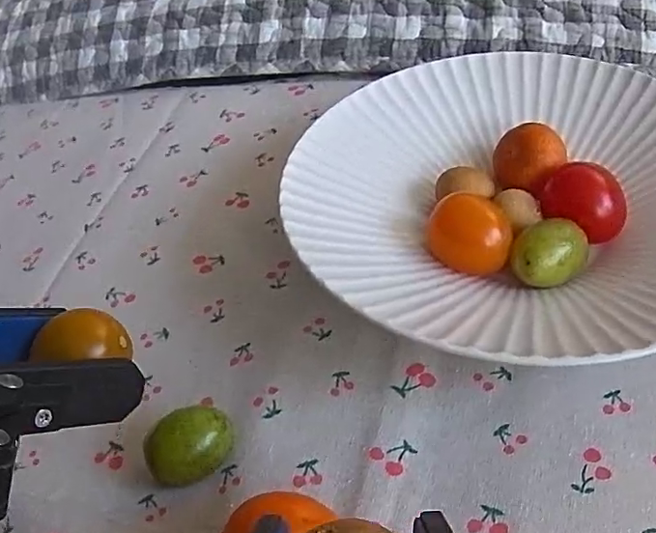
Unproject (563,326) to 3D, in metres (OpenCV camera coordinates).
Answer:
(0.084, 0.021, 0.248)

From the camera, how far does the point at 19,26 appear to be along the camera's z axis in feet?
1.83

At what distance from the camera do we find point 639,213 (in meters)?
0.31

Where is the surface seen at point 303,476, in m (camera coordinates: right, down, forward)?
(-0.009, 0.077, 0.256)

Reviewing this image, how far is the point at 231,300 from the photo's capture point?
0.33 m

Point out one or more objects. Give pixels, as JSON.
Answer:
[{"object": "orange", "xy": [300, 508]}]

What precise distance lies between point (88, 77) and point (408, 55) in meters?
0.25

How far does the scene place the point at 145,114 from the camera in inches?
19.08

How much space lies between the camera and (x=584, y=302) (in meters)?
0.27

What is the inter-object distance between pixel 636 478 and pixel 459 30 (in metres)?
0.30

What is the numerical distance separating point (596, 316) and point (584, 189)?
0.219ft

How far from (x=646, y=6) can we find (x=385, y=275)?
0.27m

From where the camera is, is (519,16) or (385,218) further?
(519,16)

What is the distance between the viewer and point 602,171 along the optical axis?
11.81 inches

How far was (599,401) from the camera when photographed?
25.6cm

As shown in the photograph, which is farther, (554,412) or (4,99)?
(4,99)

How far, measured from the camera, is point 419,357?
28.7 cm

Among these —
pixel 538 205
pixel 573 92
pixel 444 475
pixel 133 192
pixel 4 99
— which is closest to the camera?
pixel 444 475
